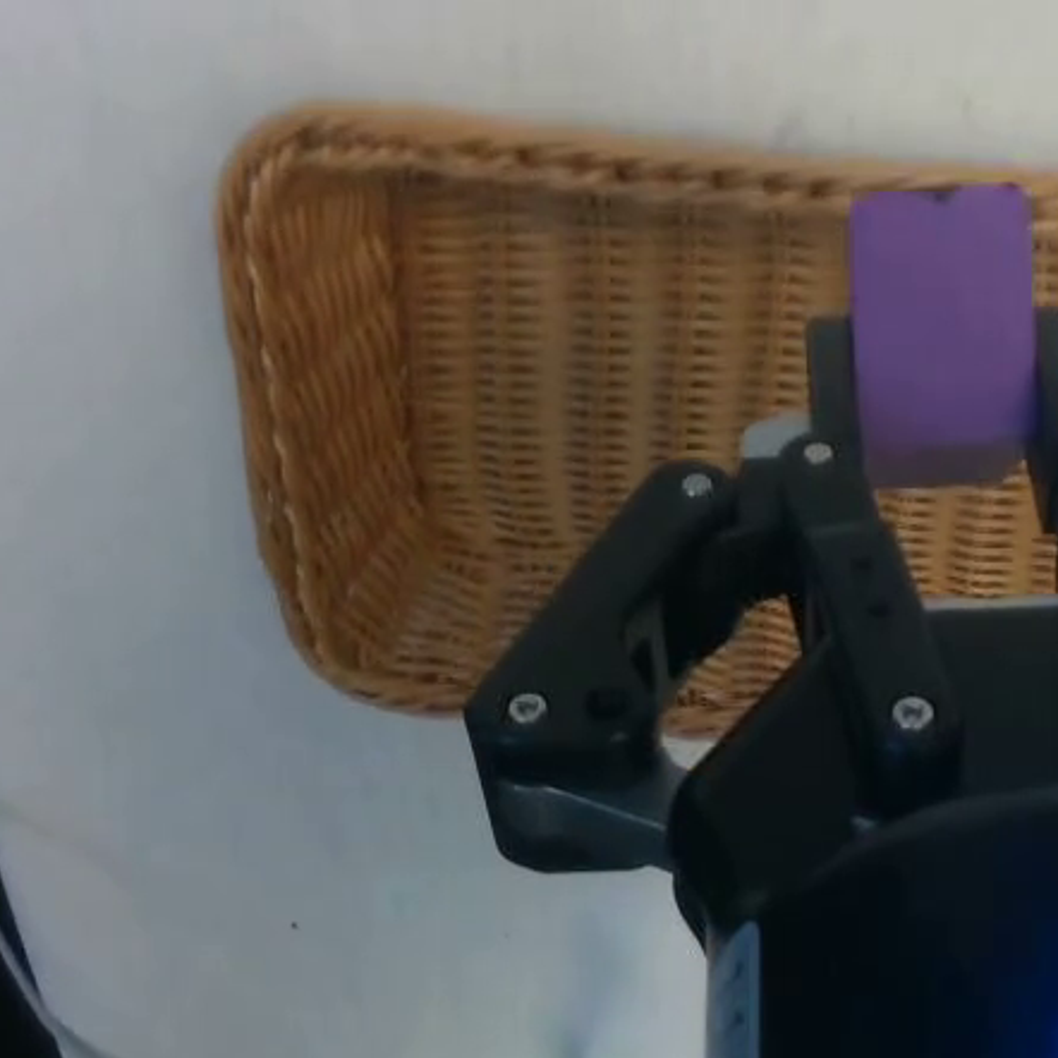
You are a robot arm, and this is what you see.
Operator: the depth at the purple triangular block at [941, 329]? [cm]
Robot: 20.2 cm.
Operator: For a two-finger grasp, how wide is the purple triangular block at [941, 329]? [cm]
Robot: 2.5 cm.
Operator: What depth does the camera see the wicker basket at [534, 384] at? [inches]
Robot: 17.4 in.
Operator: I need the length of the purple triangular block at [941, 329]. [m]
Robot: 0.041 m.
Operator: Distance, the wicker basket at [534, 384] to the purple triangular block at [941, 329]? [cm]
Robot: 25.6 cm.
